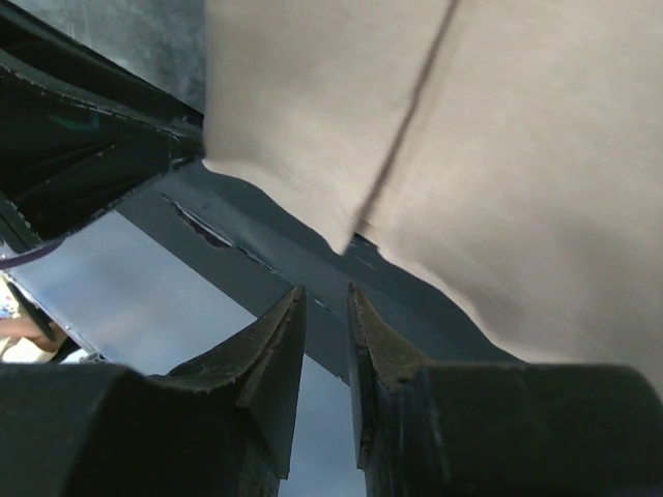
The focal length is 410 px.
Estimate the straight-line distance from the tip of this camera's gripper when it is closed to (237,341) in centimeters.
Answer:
5.8

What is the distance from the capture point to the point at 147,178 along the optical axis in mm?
186

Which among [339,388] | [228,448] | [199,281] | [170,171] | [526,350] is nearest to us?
[228,448]

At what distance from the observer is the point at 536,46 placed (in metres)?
0.12

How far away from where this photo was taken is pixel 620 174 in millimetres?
119

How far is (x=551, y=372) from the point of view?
3.4 centimetres

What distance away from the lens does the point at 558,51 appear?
113 millimetres

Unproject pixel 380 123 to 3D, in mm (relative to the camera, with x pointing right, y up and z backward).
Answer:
(16, 47, -157)

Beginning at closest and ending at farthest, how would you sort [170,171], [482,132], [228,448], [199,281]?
[228,448]
[482,132]
[170,171]
[199,281]

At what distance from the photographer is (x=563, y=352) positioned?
15.8 cm

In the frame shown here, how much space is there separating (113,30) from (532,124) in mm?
229

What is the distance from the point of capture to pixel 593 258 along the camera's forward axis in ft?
0.44

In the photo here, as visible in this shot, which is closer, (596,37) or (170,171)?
(596,37)

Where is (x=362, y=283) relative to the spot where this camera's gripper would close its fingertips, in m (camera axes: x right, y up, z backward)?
(0.016, 0.000, -0.053)

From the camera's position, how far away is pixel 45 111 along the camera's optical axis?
0.480ft

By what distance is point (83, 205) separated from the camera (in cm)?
17.1

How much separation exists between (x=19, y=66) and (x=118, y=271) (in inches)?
11.66

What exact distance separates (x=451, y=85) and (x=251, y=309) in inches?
7.73

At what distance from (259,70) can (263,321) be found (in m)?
0.12

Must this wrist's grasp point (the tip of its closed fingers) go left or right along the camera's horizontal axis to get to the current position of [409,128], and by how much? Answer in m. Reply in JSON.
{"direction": "right", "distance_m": 0.031}

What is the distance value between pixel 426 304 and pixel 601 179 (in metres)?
0.09

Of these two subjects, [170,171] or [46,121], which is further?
[170,171]

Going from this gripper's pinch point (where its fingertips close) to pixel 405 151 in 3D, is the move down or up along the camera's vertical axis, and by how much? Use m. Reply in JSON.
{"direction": "up", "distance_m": 0.055}

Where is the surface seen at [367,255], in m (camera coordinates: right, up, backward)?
(0.013, -0.004, -0.193)

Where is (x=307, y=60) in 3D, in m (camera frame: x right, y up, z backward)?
(-0.013, 0.074, -0.162)

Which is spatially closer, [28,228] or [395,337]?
[395,337]

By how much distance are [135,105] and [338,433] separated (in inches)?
9.83
